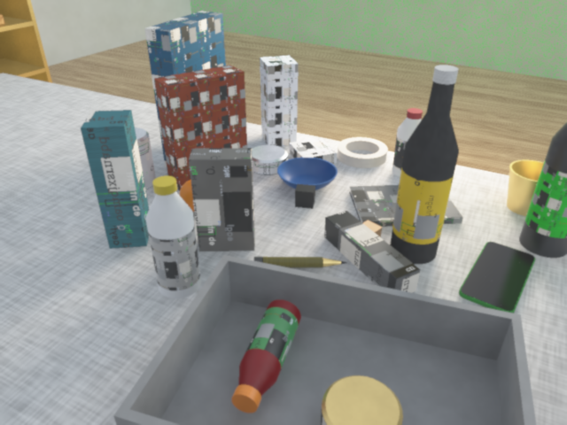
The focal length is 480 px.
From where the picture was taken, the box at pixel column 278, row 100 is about 107.2 centimeters away.
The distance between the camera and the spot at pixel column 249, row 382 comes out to 52.4 centimeters.
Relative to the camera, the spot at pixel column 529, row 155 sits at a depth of 248.8 centimeters.
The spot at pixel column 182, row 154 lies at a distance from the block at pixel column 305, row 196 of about 25.0 centimeters.
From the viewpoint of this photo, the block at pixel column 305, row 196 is 88.9 centimeters away.
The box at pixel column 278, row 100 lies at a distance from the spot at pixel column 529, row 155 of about 191.7 centimeters.
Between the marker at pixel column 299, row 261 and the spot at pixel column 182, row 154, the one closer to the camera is the marker at pixel column 299, row 261.
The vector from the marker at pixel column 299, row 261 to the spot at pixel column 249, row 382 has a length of 25.4 centimeters.
